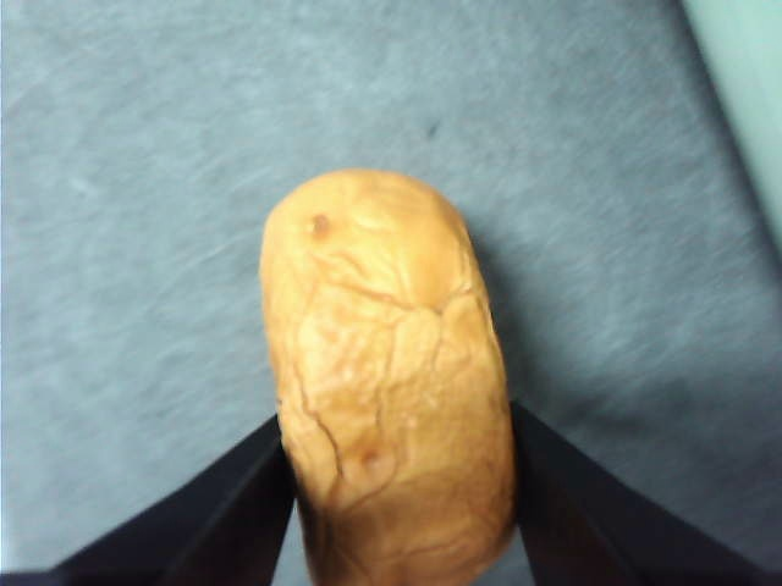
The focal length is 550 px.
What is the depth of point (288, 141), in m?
0.15
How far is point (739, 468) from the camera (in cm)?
13.9
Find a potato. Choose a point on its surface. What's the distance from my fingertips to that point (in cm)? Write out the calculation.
Where the fingertips would meet: at (405, 423), depth ≈ 12.3 cm
Potato: at (389, 390), depth ≈ 9.3 cm
Forward = object depth − fingertip depth = 9.3 − 12.3 = -3.0 cm
Right of the fingertips ≈ -0.3 cm
Down from the fingertips ≈ -1.3 cm
Total distance = √(forward² + right² + down²) = √((-3.0)² + (-0.3)² + (-1.3)²) = 3.3 cm
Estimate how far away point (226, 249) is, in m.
0.15
